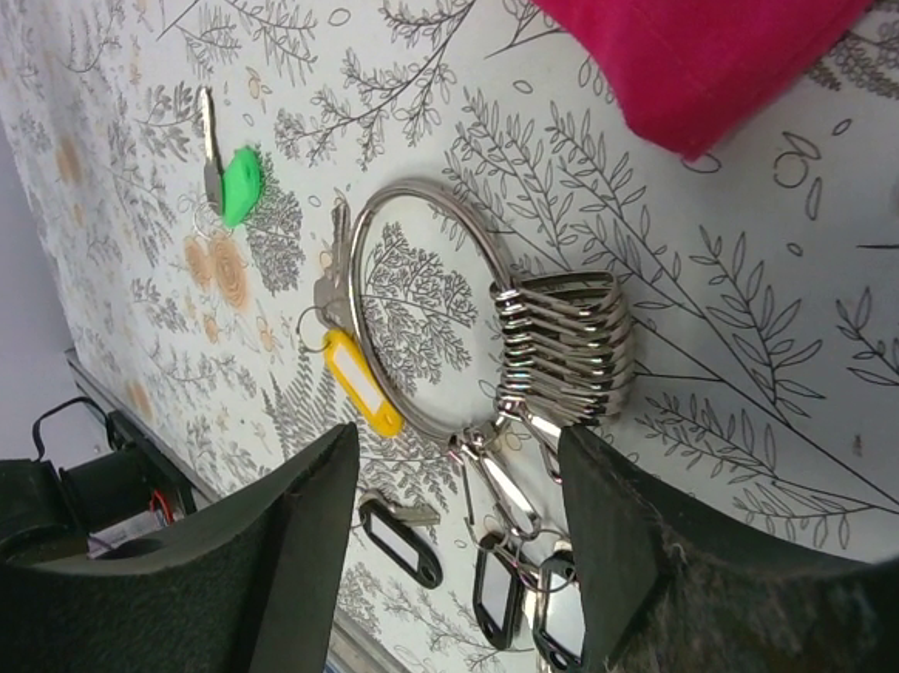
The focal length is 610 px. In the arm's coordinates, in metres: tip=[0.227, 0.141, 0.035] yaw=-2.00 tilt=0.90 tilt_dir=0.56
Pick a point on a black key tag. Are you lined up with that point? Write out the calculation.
Black key tag: pixel (496, 602)
Going straight down, the gripper lands at: (517, 405)
Offset right in the image ≈ -0.012 m
Offset up in the image ≈ -0.087 m
Image right, in the arm's axes = (cos(yaw), sin(yaw)) = (cos(-2.00), sin(-2.00)) = (-0.416, -0.909)
Image up, in the arm's axes = (-sin(yaw), cos(yaw)) = (0.909, -0.416)
Move = offset right × image right + offset up × image up = -0.012 × (-0.416, -0.909) + (-0.087) × (0.909, -0.416) = (-0.074, 0.047) m
Target = tip + move = (0.227, 0.141) + (-0.074, 0.047) = (0.153, 0.188) m
Distance to move = √((-0.074)² + 0.047²) = 0.088 m
Lined up (within 0.02 m)? 0.088 ≥ 0.02, so no
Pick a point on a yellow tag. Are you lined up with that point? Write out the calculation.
Yellow tag: pixel (342, 355)
Going straight down, the gripper lands at: (517, 405)
Offset right in the image ≈ -0.093 m
Offset up in the image ≈ -0.017 m (as if seen from straight overhead; perspective puts the point's pixel above the landing spot)
Image right, in the arm's axes = (cos(yaw), sin(yaw)) = (cos(-2.00), sin(-2.00)) = (-0.416, -0.909)
Image up, in the arm's axes = (-sin(yaw), cos(yaw)) = (0.909, -0.416)
Move = offset right × image right + offset up × image up = -0.093 × (-0.416, -0.909) + (-0.017) × (0.909, -0.416) = (0.023, 0.092) m
Target = tip + move = (0.227, 0.141) + (0.023, 0.092) = (0.250, 0.233) m
Distance to move = √(0.023² + 0.092²) = 0.095 m
Lined up (within 0.02 m)? 0.095 ≥ 0.02, so no
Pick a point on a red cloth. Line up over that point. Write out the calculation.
Red cloth: pixel (692, 54)
Going straight down, the gripper lands at: (517, 405)
Offset right in the image ≈ 0.040 m
Offset up in the image ≈ 0.083 m
Image right, in the arm's axes = (cos(yaw), sin(yaw)) = (cos(-2.00), sin(-2.00)) = (-0.416, -0.909)
Image up, in the arm's axes = (-sin(yaw), cos(yaw)) = (0.909, -0.416)
Move = offset right × image right + offset up × image up = 0.040 × (-0.416, -0.909) + 0.083 × (0.909, -0.416) = (0.059, -0.071) m
Target = tip + move = (0.227, 0.141) + (0.059, -0.071) = (0.286, 0.070) m
Distance to move = √(0.059² + (-0.071)²) = 0.092 m
Lined up already (within 0.02 m)? 0.092 ≥ 0.02, so no
